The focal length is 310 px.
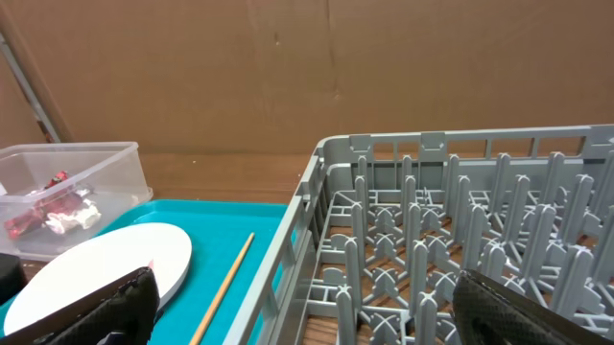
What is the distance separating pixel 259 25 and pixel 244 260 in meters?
0.419

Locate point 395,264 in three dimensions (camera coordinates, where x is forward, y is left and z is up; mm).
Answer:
(332, -98, -99)

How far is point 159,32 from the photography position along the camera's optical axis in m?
0.636

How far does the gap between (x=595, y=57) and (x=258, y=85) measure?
0.541 meters

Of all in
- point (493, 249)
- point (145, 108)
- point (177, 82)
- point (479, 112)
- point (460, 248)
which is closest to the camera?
point (493, 249)

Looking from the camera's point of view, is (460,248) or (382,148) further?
(382,148)

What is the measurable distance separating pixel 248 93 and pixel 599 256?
570 mm

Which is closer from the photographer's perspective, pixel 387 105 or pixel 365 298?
pixel 365 298

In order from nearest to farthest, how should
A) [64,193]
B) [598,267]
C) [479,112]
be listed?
[598,267] → [64,193] → [479,112]

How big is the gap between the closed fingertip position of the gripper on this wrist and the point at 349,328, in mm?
139

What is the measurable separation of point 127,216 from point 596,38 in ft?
2.430

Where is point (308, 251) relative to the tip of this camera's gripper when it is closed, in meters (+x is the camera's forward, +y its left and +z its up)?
(0.219, -0.004, -0.046)

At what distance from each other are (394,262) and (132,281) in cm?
29.5

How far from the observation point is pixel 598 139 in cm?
36.1

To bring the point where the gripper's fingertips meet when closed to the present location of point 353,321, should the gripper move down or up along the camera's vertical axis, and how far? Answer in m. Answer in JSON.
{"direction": "down", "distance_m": 0.066}

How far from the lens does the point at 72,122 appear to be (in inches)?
34.09

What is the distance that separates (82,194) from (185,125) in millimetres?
333

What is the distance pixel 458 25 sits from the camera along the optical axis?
47.6 centimetres

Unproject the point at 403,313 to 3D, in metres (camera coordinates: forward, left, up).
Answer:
(0.266, -0.085, -0.123)

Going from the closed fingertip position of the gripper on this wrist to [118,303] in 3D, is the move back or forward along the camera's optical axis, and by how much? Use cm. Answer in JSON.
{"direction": "back", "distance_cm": 1.8}

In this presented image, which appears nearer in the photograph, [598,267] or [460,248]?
[598,267]

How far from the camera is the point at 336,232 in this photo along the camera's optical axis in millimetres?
405

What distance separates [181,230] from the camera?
1.337ft

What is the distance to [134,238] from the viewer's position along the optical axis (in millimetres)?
415

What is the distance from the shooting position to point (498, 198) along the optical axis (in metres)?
0.371

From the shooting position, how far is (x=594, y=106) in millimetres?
475

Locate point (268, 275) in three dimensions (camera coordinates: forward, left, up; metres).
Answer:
(0.215, 0.025, -0.072)
